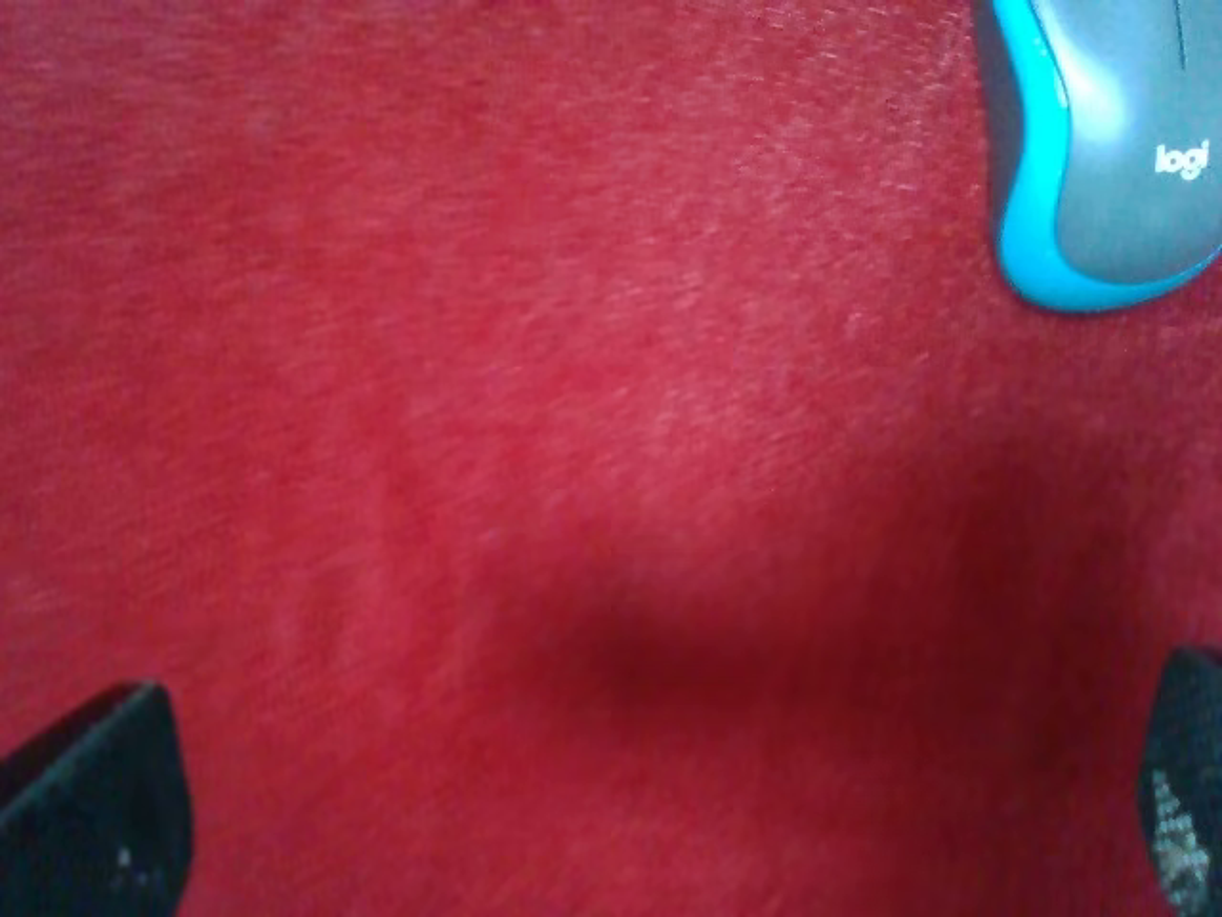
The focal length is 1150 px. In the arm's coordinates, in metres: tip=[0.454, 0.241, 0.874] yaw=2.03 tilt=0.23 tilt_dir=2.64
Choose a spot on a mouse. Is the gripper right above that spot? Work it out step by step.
Mouse: pixel (1100, 90)
Where the gripper would land: (515, 438)
Gap right in the image ≈ 0.108 m
Gap up in the image ≈ 0.070 m
Image right, in the arm's axes = (cos(yaw), sin(yaw)) = (cos(2.03), sin(2.03)) = (-0.443, 0.896)
Image up, in the arm's axes = (-sin(yaw), cos(yaw)) = (-0.896, -0.443)
Move = gap right × image right + gap up × image up = 0.108 × (-0.443, 0.896) + 0.070 × (-0.896, -0.443) = (-0.111, 0.066) m
Goal = tip + move = (0.454, 0.241) + (-0.111, 0.066) = (0.343, 0.307) m
Length of the move = √((-0.111)² + 0.066²) = 0.129 m
Lined up (within 0.02 m)? 0.129 ≥ 0.02, so no
